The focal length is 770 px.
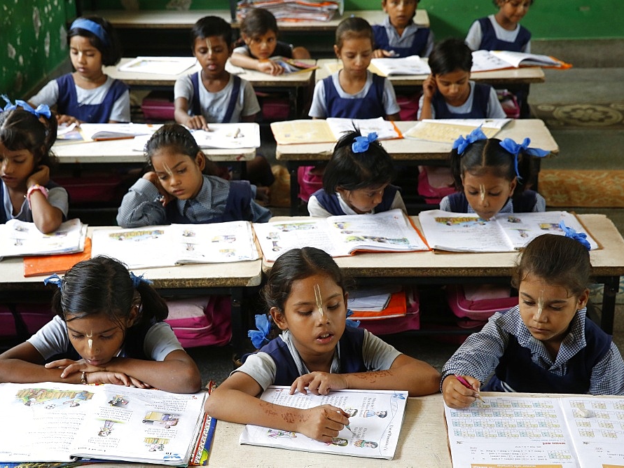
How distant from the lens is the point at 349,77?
370 cm

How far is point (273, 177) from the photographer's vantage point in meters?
3.96

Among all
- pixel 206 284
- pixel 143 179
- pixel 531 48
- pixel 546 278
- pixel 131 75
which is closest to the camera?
pixel 546 278

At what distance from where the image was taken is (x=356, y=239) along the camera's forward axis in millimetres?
2292

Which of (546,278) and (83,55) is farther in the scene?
(83,55)

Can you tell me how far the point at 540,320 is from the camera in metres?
1.65

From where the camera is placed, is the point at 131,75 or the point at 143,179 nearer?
the point at 143,179

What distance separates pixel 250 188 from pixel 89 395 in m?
1.32

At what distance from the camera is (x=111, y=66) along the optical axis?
4.06 metres

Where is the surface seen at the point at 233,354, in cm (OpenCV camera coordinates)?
(-25, 38, 247)

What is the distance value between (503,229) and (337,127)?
1.09 metres

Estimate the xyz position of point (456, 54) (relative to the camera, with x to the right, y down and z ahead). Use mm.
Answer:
(648, -804, 3492)

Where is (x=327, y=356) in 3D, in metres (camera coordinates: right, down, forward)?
(0.03, 0.27, 1.71)

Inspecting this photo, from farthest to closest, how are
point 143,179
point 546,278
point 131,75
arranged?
point 131,75, point 143,179, point 546,278

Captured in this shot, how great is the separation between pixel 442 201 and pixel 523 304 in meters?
0.95

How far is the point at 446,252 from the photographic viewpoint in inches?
88.4

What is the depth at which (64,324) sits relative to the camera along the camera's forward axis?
1836 millimetres

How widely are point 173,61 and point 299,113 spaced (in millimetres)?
799

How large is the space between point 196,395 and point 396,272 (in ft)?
2.60

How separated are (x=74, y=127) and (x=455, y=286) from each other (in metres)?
1.81

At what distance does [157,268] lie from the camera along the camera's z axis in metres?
2.16

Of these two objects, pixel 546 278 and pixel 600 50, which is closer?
pixel 546 278

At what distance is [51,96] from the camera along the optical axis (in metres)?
3.67
